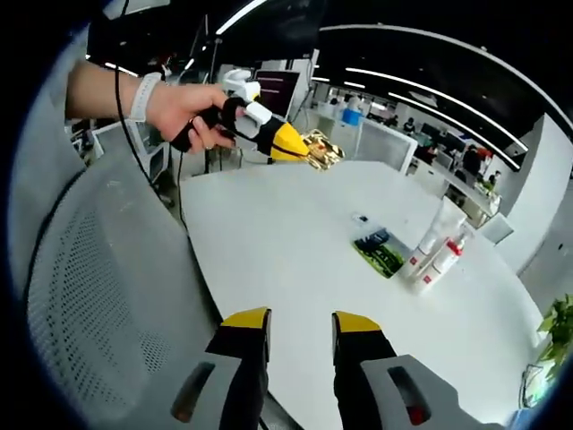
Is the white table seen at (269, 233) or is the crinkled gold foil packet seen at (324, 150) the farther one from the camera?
The white table
